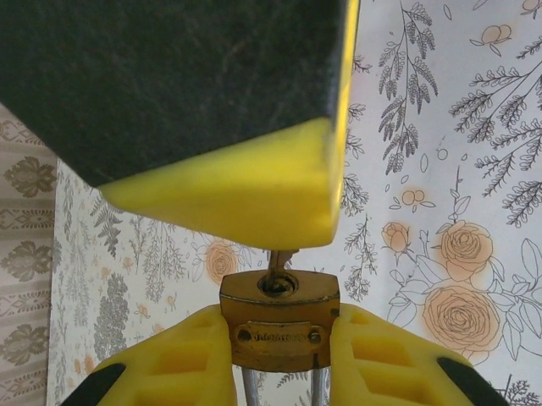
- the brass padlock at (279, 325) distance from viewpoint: 8 centimeters
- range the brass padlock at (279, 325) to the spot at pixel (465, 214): 16 centimeters
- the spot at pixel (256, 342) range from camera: 8 centimeters
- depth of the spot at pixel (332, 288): 8 centimeters
